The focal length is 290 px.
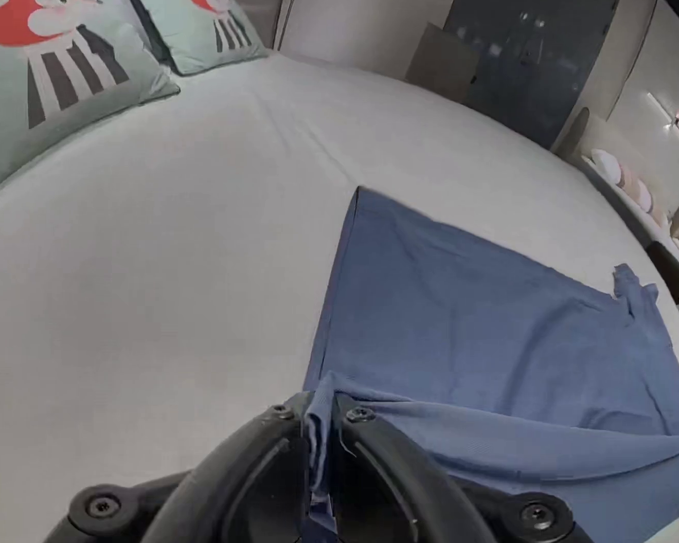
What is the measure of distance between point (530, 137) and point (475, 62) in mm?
1441

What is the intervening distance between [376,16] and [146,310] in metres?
2.665

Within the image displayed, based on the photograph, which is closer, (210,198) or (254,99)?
(210,198)

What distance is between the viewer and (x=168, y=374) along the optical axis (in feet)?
0.456

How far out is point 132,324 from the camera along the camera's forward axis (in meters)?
0.151

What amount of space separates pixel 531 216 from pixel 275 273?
42.5cm

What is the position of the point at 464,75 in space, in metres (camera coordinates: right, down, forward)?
(0.756, -1.163, 1.387)

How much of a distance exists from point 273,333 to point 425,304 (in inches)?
4.64

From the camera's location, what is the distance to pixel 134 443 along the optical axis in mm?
109

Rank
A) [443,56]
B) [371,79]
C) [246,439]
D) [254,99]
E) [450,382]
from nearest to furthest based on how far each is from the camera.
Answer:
[246,439], [450,382], [254,99], [371,79], [443,56]

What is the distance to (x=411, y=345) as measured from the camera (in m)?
0.193

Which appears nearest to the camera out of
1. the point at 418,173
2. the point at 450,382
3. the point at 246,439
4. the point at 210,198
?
the point at 246,439

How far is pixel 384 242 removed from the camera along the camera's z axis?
10.08 inches

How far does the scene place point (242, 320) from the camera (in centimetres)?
17.5

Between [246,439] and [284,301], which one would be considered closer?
[246,439]

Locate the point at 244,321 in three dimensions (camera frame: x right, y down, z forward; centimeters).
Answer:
(-5.9, 3.1, 17.5)

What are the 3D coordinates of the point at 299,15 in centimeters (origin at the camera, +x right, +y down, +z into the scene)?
(-30.5, -213.4, 180.6)

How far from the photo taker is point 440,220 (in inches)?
12.23

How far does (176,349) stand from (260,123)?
0.347 metres

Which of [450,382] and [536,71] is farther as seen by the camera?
[536,71]

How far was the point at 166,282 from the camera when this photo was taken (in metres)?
0.177

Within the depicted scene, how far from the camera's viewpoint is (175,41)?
464 millimetres

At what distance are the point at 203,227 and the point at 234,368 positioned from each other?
0.405 ft
